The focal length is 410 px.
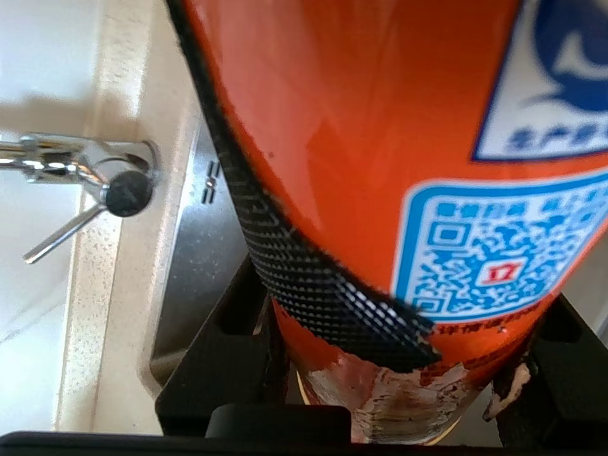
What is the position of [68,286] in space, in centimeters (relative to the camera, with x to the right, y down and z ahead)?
(-28.2, 7.1, 52.2)

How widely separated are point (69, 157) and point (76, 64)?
115 mm

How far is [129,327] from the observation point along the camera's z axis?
0.528 m

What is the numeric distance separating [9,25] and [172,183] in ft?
0.615

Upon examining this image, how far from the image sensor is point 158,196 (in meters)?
0.463

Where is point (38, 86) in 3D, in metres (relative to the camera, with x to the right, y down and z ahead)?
(-0.249, -0.134, 0.414)

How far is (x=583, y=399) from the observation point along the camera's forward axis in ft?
0.236

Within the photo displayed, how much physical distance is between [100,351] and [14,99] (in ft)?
1.113

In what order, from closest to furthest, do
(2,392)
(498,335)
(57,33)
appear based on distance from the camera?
(498,335)
(57,33)
(2,392)

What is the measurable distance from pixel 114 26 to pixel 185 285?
28.9cm

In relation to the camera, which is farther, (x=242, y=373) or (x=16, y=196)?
(x=16, y=196)

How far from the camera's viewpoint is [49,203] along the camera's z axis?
47.0 centimetres

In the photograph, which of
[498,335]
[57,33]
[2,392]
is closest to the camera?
[498,335]

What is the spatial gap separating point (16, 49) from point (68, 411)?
1.543 ft

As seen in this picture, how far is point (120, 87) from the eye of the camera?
1.508ft

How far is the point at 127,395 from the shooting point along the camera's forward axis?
1.753 ft

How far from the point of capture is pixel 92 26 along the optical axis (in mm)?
429

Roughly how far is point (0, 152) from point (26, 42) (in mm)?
111

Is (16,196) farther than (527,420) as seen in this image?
Yes

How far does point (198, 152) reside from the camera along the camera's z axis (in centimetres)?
44.5

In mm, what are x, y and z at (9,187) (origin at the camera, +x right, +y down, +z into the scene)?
(-291, -40, 437)

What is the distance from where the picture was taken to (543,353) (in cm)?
8.1

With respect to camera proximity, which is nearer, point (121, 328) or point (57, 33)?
point (57, 33)
